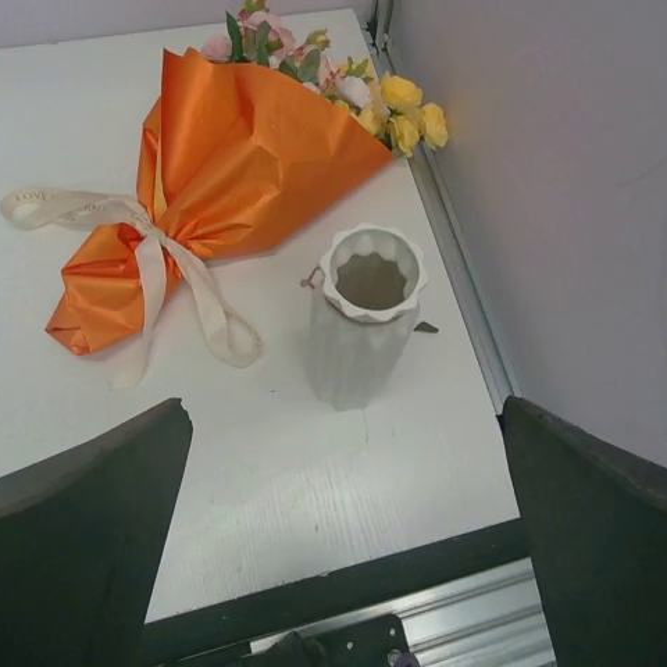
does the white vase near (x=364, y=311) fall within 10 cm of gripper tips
Nope
